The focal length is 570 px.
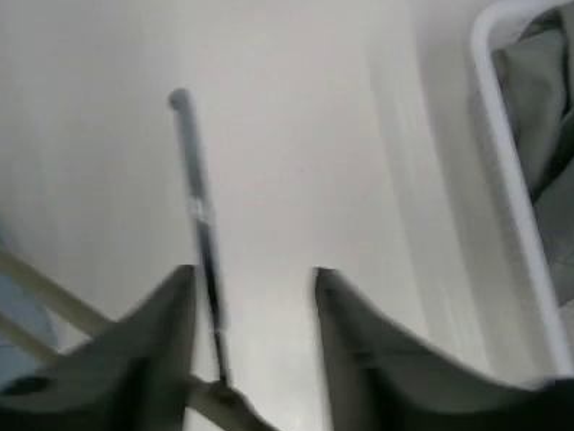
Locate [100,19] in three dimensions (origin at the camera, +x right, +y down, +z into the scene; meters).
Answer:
(-0.174, -0.183, 0.517)

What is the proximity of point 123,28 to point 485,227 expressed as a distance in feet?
1.257

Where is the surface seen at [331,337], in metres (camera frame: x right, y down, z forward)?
(0.010, 0.027, 0.123)

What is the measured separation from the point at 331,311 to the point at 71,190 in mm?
418

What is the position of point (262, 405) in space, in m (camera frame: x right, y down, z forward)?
(-0.021, 0.161, 0.477)

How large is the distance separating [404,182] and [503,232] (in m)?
0.102

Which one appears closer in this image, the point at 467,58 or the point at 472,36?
the point at 472,36

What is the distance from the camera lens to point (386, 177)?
52.3 centimetres

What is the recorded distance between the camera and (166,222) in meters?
0.493

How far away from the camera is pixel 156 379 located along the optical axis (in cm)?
9.1

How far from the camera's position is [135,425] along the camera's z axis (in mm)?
76

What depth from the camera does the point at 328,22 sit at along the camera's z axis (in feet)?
1.780

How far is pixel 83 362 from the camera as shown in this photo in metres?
0.087

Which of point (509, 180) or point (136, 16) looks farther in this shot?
point (136, 16)

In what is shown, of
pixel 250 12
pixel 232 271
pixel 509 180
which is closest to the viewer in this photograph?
pixel 509 180

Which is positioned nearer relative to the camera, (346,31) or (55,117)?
(55,117)

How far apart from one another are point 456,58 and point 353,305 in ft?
1.604

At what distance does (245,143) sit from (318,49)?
0.117 metres

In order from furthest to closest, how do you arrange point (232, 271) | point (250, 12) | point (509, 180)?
point (250, 12)
point (232, 271)
point (509, 180)

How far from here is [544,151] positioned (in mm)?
445

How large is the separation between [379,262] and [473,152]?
0.140m

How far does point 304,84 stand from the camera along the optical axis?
0.529 m

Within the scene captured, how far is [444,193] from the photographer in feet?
1.727
